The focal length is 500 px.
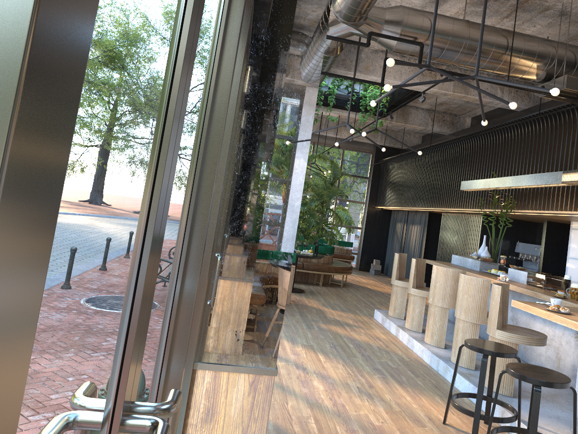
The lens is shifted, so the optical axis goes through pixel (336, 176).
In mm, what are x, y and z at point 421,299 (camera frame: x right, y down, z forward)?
(1176, 1692, 6906)

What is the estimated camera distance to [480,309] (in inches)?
210

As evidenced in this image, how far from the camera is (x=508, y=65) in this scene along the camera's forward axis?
5.89m

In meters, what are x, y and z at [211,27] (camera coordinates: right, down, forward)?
(-0.33, -0.40, 1.33)

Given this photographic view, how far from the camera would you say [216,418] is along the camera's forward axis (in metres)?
2.32

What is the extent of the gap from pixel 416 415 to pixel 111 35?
437 cm

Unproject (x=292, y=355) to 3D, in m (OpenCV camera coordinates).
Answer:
(-0.47, 1.92, 5.39)

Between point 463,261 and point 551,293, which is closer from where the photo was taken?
point 551,293

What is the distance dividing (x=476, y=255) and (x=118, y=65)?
7745 mm

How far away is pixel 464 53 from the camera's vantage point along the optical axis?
577cm

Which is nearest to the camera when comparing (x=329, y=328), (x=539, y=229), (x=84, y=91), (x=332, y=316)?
(x=84, y=91)

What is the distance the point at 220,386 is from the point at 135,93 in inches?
80.6

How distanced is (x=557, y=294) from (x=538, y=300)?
2.79 ft

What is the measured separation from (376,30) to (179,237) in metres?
4.69

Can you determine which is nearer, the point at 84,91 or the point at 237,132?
the point at 84,91

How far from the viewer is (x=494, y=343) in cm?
411

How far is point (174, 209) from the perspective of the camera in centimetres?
117

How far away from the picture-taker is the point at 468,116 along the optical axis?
40.4 feet

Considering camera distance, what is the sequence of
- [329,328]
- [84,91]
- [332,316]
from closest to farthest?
[84,91] < [329,328] < [332,316]

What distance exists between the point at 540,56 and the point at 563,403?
147 inches

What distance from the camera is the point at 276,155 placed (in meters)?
2.44

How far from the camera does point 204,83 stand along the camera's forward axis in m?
1.39

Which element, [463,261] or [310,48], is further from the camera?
[463,261]
